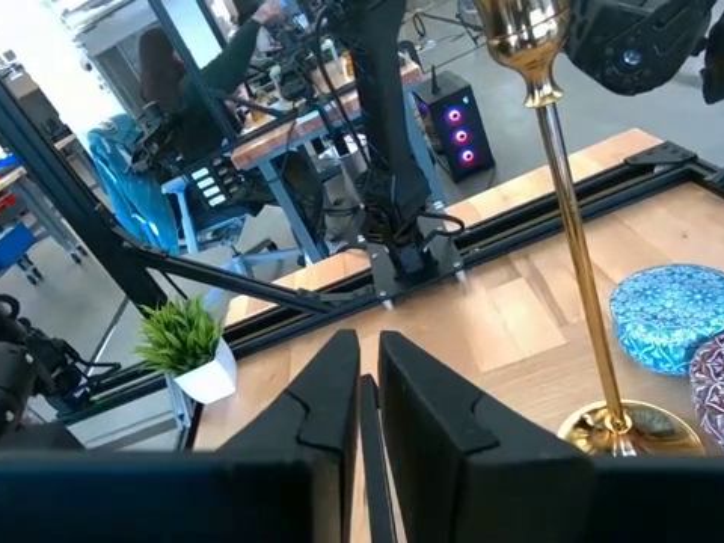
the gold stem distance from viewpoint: 179 mm
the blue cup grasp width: 67 mm
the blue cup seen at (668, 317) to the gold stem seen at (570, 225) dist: 127 mm
